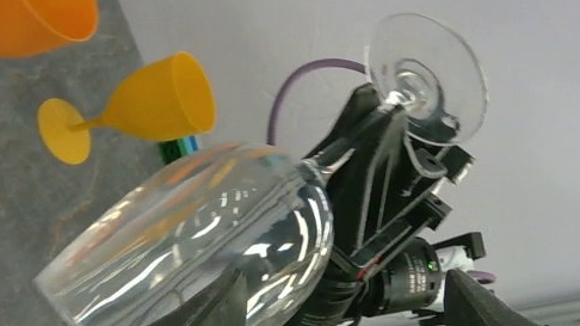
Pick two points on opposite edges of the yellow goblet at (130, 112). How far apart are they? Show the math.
Physical span ≈ 18.6 cm
Edges: (44, 141), (210, 86)
Apparent span = sqrt((210 - 44)^2 + (141 - 86)^2) = 175 px
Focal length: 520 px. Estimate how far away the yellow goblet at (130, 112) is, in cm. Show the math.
Depth = focal length * physical span / apparent span = 520 * 18.6 / 175 = 55.3 cm
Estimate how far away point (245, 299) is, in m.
0.146
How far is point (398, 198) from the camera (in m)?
0.292
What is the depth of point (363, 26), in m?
0.749
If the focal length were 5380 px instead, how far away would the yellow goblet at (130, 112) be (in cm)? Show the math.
Depth = focal length * physical span / apparent span = 5380 * 18.6 / 175 = 571.8 cm
